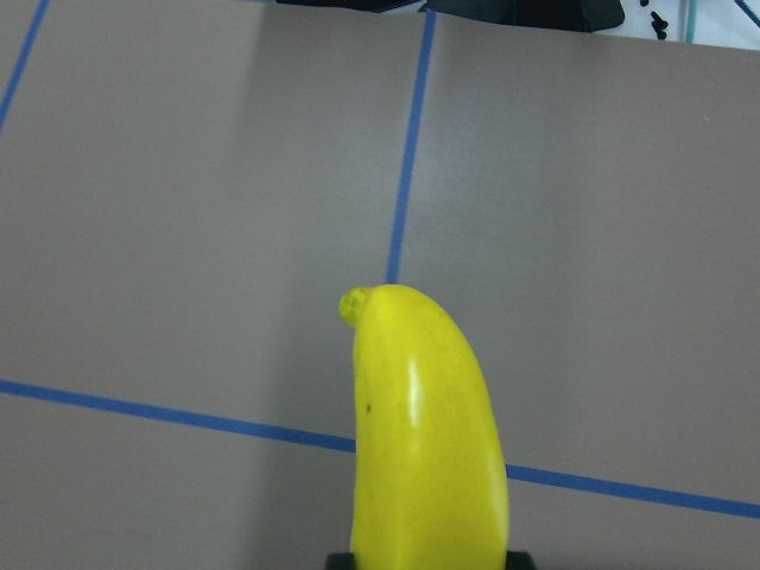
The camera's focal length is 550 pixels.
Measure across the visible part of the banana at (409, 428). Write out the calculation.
Physical span: about 4.1 cm
Edge pixels: (356, 431), (496, 425)
Span in the image = sqrt((496 - 356)^2 + (431 - 425)^2) = 140 px
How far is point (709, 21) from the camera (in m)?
0.582
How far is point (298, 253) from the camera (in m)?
0.480
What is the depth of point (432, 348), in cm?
16.6
